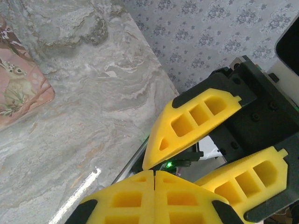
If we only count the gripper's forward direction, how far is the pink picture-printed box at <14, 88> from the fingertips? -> 18 cm
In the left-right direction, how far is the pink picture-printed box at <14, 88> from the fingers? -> Left 20 cm
